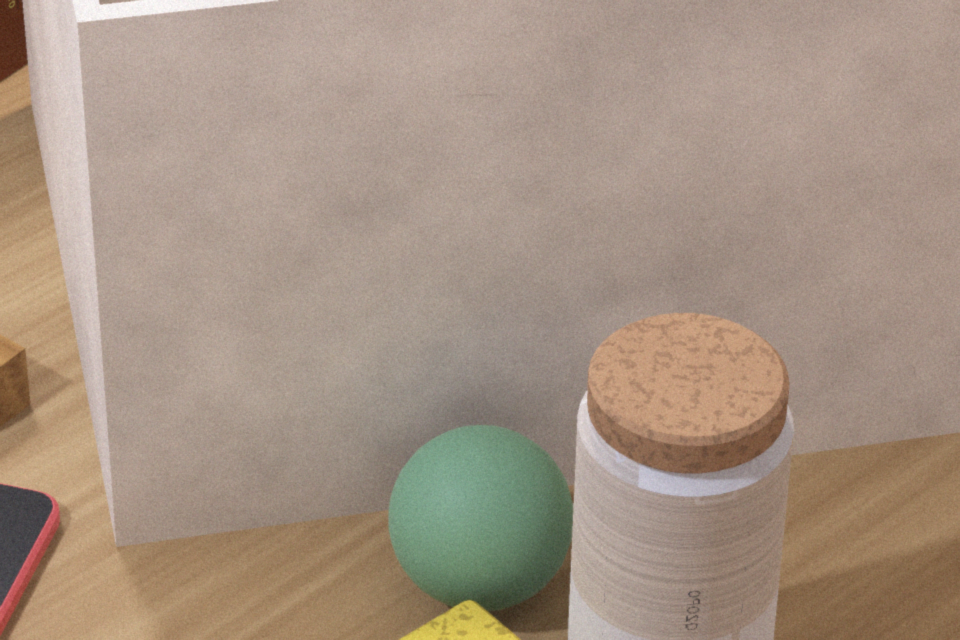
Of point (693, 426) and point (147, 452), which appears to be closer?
point (693, 426)

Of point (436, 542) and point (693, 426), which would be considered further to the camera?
point (436, 542)

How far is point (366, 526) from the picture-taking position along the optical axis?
119.5 cm

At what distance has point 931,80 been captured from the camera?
1129 millimetres

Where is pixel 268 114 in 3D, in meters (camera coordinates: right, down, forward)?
(-0.066, -0.064, 1.081)

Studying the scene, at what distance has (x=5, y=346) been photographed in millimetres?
1224

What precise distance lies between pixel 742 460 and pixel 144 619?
9.38 inches

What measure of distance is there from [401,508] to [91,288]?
0.126 meters

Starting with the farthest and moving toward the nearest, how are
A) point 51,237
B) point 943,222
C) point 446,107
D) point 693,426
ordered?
point 51,237 → point 943,222 → point 446,107 → point 693,426

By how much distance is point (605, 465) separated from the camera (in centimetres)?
103.8

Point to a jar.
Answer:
(680, 484)

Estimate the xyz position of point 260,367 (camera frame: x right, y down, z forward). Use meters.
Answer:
(-0.073, 0.016, 1.147)

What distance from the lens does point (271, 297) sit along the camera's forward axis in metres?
1.129

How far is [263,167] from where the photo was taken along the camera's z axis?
1.094 m

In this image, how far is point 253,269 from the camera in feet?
3.673

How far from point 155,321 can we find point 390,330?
0.080 metres

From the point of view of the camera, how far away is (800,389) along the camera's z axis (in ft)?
3.957

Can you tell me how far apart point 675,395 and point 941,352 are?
204 millimetres
